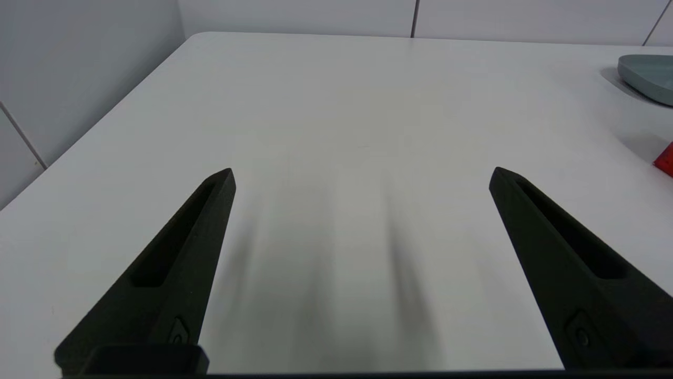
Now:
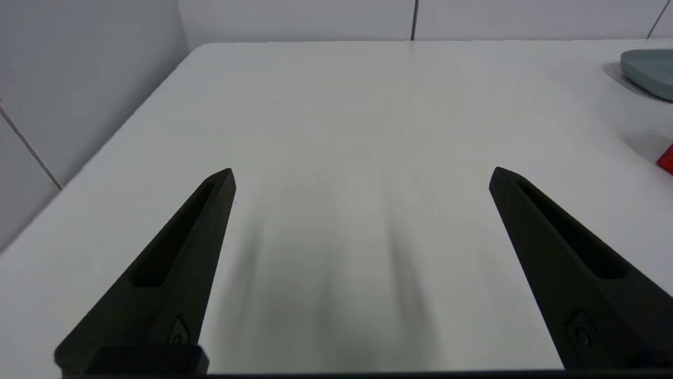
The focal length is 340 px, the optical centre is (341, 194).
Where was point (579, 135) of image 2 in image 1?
[578, 137]
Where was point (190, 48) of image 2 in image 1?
[186, 36]
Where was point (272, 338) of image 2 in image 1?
[265, 336]
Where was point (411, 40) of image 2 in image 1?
[411, 37]
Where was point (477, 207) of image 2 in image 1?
[476, 206]
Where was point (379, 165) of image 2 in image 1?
[378, 161]
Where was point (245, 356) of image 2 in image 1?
[237, 354]
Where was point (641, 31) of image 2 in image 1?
[638, 38]
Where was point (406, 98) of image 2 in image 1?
[405, 94]
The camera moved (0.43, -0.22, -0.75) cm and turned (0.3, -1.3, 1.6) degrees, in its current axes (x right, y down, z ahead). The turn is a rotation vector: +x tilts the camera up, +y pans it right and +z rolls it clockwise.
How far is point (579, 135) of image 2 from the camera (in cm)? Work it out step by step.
Match in image 1: (578, 137)
Lens distortion: small
With the camera's turn undone = (578, 137) rotated by (-0.3, 1.3, -1.6) degrees = (588, 131)
Shift in x = 588 - 579 = 9 px, too small to triangulate
Estimated depth ≈ 35.6 cm
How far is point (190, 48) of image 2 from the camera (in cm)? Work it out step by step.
Match in image 1: (186, 36)
Lens distortion: small
With the camera's turn undone = (186, 36) rotated by (-0.3, 1.3, -1.6) degrees = (191, 44)
Shift in y = 44 - 48 = -4 px, too small to triangulate
Estimated depth ≈ 59.3 cm
